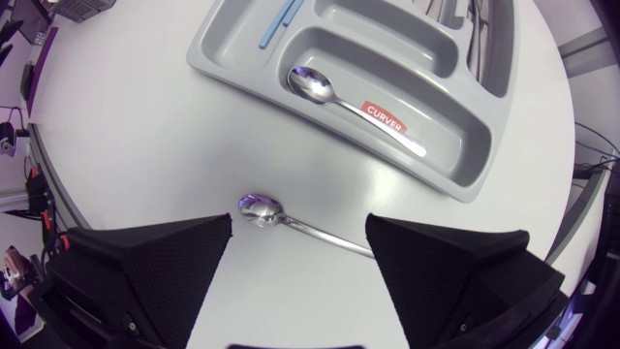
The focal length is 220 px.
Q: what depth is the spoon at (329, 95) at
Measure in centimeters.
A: 17.3
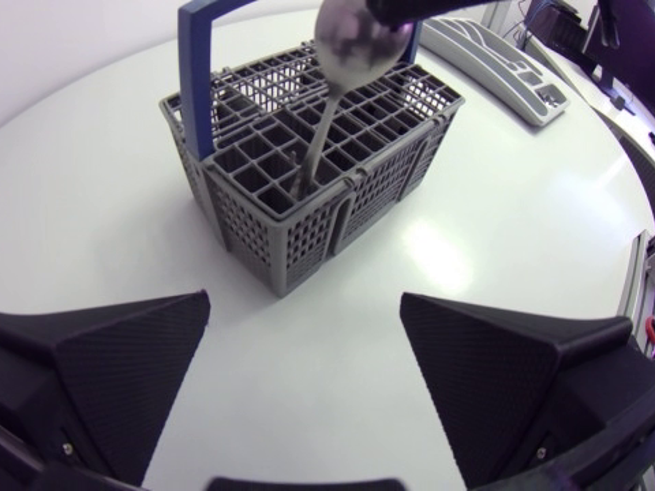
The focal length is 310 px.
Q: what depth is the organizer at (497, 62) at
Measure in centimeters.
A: 49.4
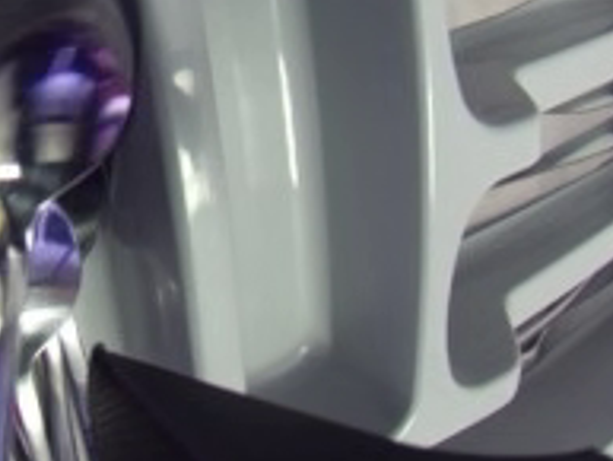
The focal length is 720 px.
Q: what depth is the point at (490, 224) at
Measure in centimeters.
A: 22.5
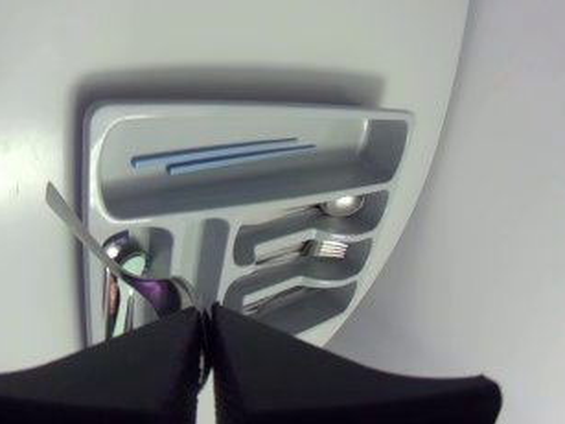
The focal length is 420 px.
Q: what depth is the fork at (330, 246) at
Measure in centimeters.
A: 52.4
